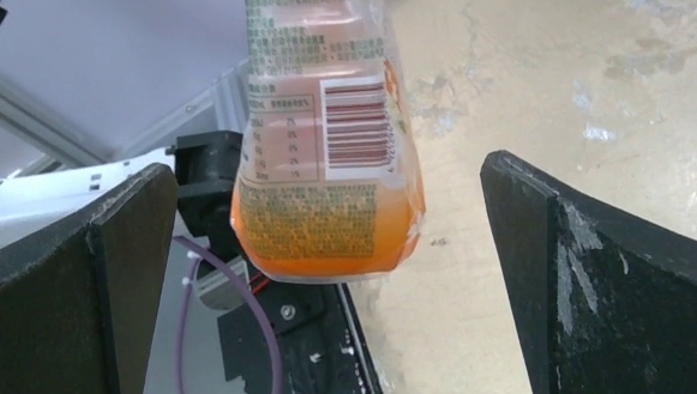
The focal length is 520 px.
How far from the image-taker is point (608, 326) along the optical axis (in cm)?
8.5

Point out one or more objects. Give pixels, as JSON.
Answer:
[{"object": "barcode", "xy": [358, 129]}]

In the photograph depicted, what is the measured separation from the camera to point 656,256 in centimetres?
7.5

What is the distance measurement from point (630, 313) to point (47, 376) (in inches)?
3.59

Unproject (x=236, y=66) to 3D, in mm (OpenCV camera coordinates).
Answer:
(-147, -172, 669)

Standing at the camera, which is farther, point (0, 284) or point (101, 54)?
point (101, 54)

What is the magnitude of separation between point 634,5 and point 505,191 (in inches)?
18.75

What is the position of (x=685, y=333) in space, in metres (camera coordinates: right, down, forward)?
(0.042, 0.017, 0.068)

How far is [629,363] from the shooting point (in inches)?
3.16

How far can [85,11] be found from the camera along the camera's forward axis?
58.0 centimetres

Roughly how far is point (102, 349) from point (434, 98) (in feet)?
1.639

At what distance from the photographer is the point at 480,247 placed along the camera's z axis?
0.463m

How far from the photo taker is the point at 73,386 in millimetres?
92

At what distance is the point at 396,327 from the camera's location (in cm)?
46.9

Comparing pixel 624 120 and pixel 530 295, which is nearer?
pixel 530 295

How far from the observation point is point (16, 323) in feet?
0.247

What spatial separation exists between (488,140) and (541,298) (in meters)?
0.416

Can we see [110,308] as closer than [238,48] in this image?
Yes
